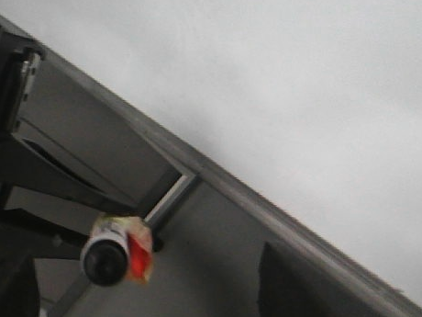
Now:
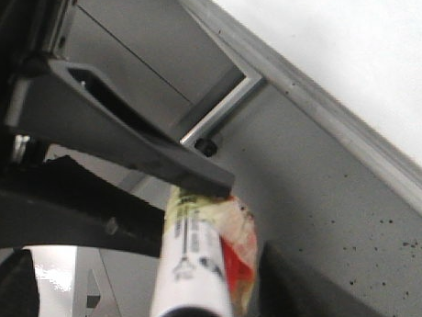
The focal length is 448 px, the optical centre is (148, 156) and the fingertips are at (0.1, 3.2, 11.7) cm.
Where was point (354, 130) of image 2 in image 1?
[245, 194]
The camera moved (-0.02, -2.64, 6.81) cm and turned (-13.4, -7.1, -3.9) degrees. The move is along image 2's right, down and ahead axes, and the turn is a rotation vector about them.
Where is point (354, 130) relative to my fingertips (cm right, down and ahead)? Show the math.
Match in image 1: (245, 194)
Lens distortion: small
With the camera's turn undone = (245, 194) rotated by (13.4, 7.1, 3.9) degrees = (307, 97)
Disparity in x = 307 - 354 = -47 px
Pixels from centre = 307 - 148 = 159 px
Depth = (focal length · move right - pixels from centre · move ahead) / disparity = (448 · (-0.02) - 159 · 6.81) / (-47) = (-8.96 - 1082.79) / (-47) = -1091.75 / (-47) = 23.2 cm
Right of the camera = (x - centre x) · depth / focal length = (354 - 148) · 23.2 / 448 = 10.7 cm
Down from the camera = (y - centre y) · depth / focal length = (130 - 156) · 23.2 / 448 = -1.3 cm
Offset = (right, down, depth) - fingertips = (10.7, -1.3, 23.2) - (0.1, 3.2, 11.7) = (10.6, -4.5, 11.5) cm
Would closing now pinch that exact spot? no
